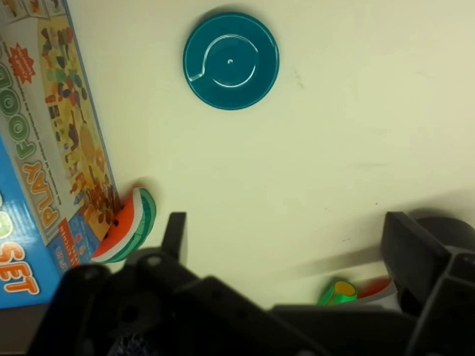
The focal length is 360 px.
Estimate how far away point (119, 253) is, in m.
0.47
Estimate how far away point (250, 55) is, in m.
0.37
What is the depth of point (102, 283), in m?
0.10
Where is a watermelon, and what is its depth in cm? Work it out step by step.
Position in the image: (132, 230)
Opposite edges: (113, 221), (144, 240)
Size in pixels = √((144 − 113)² + (240 − 221)²) = 36 px
Physical size ≈ 4.6 cm
Depth = focal length × physical size / size in pixels = 360 × 4.6 / 36 = 46.0 cm
